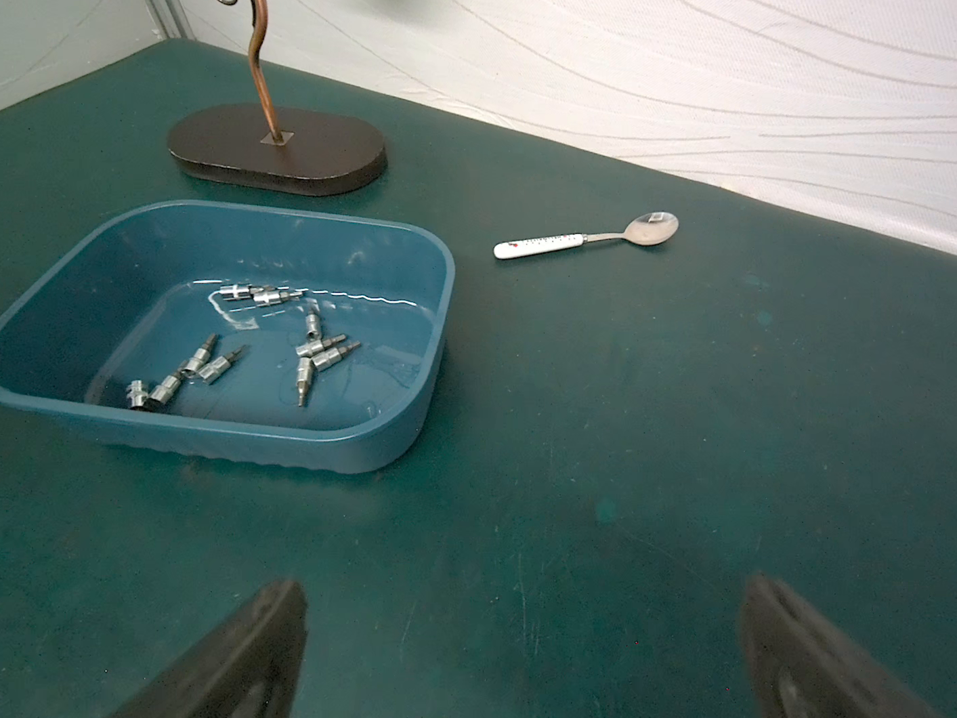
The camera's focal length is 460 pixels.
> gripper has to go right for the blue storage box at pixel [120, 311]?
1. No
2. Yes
1.
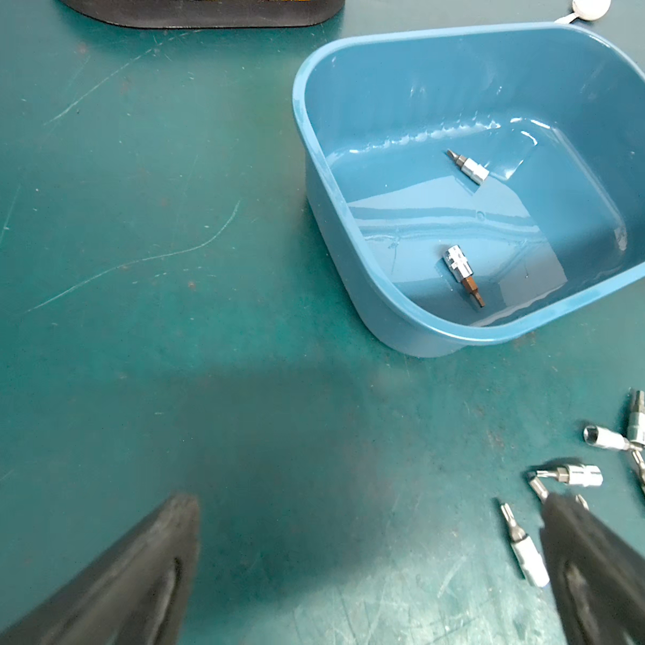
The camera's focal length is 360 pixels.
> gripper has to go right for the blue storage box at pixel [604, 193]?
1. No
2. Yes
2.
